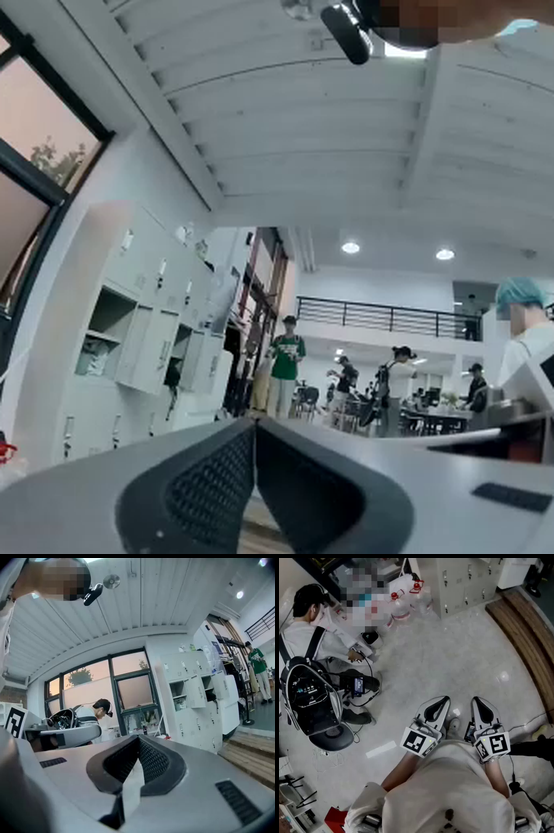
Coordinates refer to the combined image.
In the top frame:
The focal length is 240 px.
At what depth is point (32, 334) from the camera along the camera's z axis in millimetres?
868

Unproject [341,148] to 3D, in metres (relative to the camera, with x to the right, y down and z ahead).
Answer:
(0.533, -1.026, 1.856)

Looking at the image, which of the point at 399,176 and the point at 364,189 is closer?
the point at 399,176

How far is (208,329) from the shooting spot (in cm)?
170.1

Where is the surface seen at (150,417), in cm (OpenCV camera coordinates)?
(-74.2, 83.9, 118.6)

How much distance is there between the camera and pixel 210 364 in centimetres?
151.4

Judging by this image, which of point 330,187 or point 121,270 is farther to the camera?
point 330,187

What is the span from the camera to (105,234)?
1.00 m

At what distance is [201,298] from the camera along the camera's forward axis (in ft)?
5.64

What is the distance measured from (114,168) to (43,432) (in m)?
1.56

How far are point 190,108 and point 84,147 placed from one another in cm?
85.7

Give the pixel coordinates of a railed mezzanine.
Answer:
(382, 317)

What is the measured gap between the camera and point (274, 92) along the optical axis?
1497 millimetres

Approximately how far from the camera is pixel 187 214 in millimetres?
2196

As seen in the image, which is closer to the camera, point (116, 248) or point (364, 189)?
point (116, 248)

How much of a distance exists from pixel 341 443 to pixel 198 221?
253.1cm

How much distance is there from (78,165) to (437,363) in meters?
5.99

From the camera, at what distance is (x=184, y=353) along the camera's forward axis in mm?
1563
